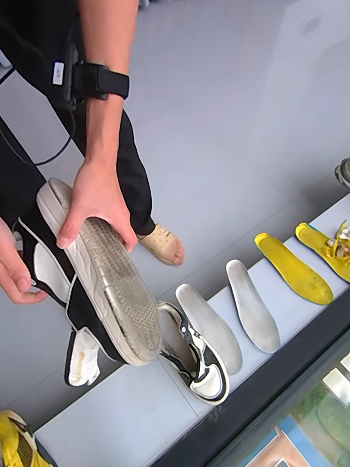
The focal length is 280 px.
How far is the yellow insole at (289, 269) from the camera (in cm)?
84.8
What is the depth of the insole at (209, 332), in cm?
76.8
